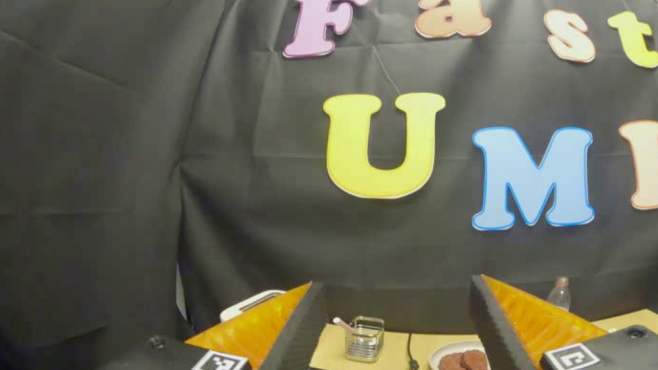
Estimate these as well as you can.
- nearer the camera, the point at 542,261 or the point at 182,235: point at 542,261
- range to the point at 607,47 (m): 0.616
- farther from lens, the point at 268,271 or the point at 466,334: point at 268,271
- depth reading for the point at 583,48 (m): 0.652
